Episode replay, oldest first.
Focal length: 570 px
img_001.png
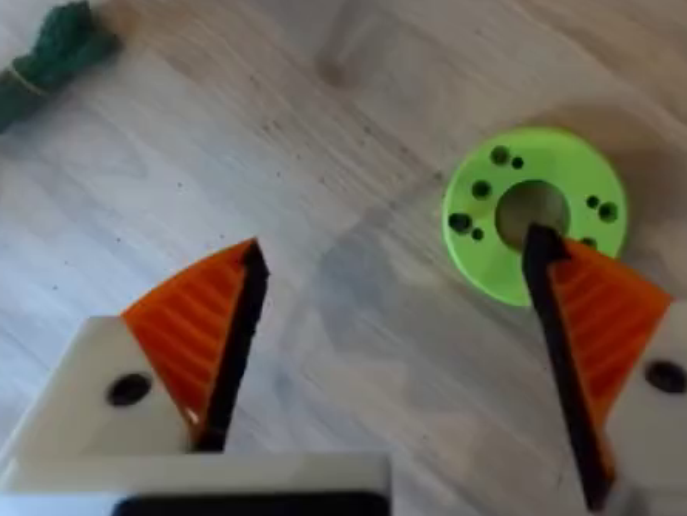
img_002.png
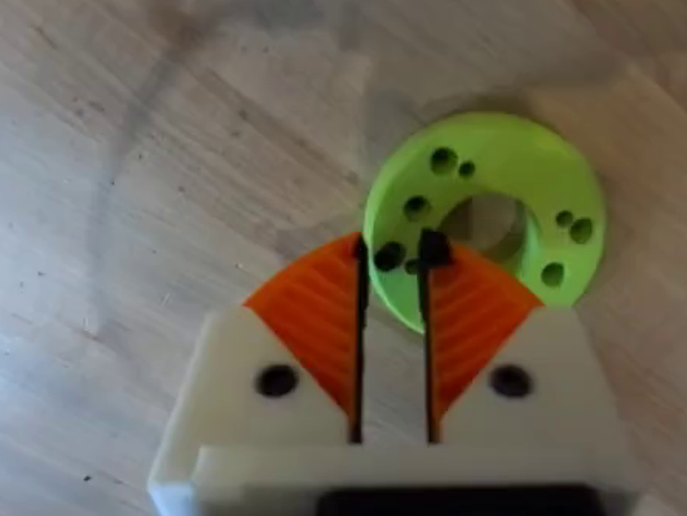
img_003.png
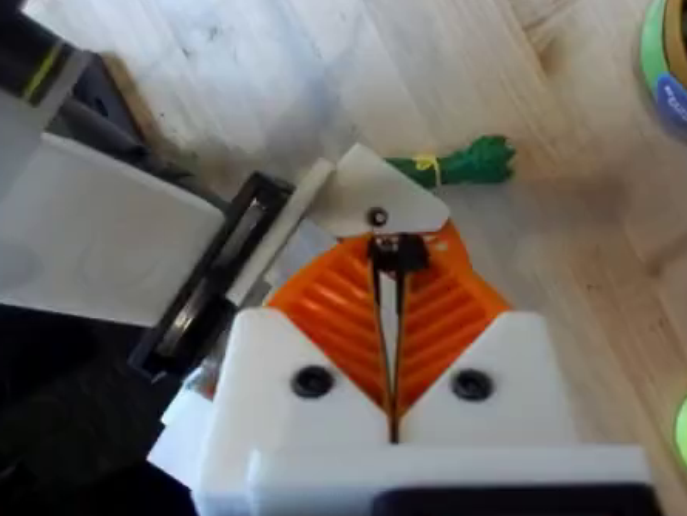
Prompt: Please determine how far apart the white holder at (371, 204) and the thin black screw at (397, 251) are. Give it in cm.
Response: 6.5 cm

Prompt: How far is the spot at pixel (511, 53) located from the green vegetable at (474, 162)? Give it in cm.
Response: 9.0 cm

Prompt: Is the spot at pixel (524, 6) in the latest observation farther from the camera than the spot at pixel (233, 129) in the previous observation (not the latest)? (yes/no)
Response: yes

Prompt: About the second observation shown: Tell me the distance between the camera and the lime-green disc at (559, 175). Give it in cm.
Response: 19.5 cm

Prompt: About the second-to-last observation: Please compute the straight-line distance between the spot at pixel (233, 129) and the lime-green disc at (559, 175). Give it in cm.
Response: 11.9 cm

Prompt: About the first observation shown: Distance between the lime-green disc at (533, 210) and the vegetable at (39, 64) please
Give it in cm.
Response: 28.2 cm

